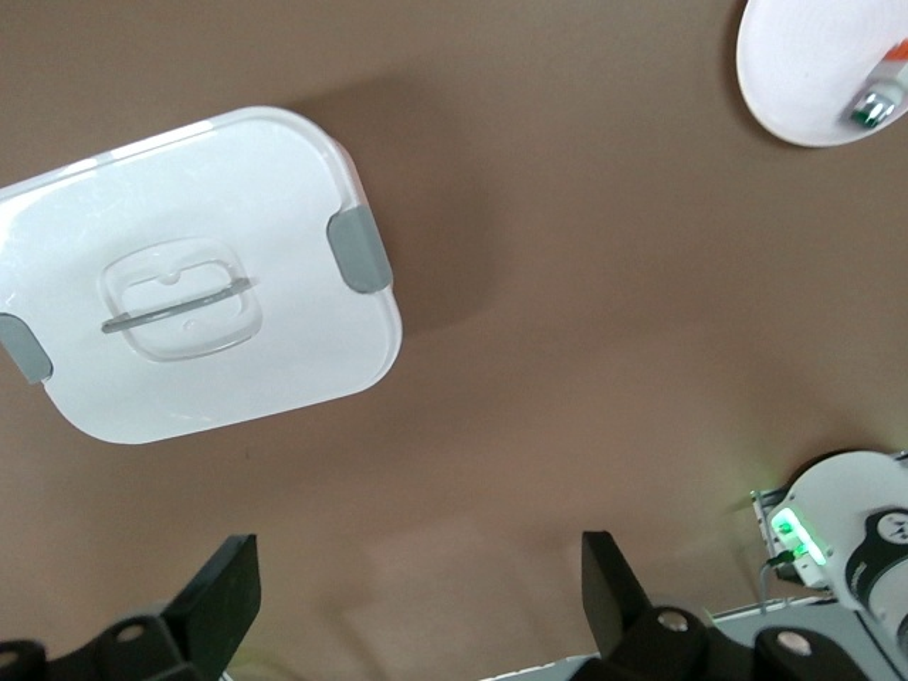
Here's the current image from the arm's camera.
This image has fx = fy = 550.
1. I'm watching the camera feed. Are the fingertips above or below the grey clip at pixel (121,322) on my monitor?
below
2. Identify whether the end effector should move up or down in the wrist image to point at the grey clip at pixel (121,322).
up
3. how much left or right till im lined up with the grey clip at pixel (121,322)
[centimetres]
left: 26.3cm
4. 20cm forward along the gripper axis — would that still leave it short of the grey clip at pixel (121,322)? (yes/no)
yes
